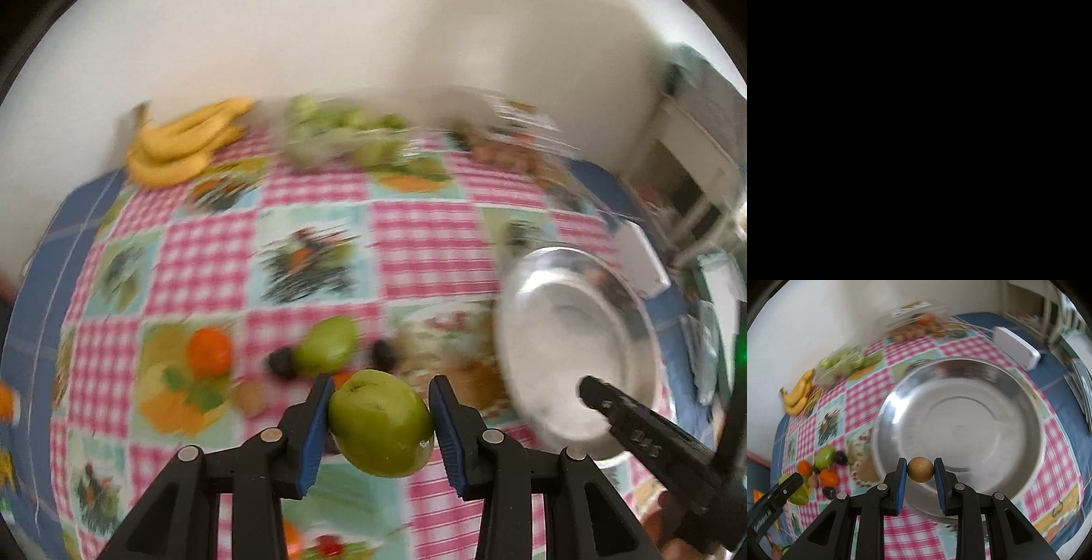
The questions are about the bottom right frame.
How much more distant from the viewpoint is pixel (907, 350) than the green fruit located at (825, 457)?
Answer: 90 mm.
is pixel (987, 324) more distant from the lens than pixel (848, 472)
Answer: Yes.
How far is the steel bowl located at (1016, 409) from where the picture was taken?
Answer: 157 mm.
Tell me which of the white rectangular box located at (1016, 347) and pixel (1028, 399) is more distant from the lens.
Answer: The white rectangular box located at (1016, 347).
